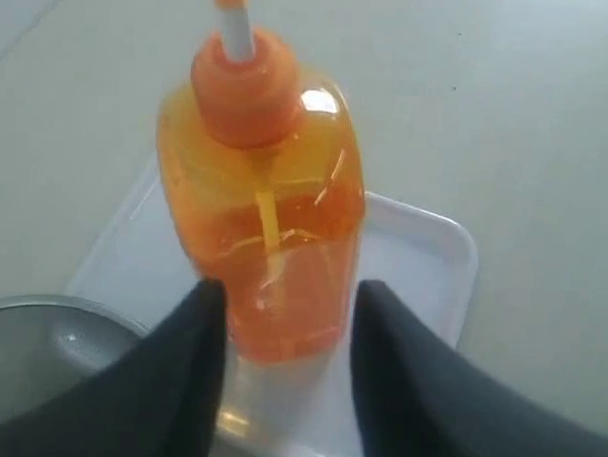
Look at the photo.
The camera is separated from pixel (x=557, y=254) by 39.5 cm.
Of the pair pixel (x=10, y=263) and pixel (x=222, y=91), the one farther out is pixel (x=10, y=263).
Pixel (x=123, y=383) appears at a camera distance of 8.4 cm.
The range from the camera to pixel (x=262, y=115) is 16.9 cm.
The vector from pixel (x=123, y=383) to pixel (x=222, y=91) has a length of 10.9 cm.
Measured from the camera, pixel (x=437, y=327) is 37.7 cm away.
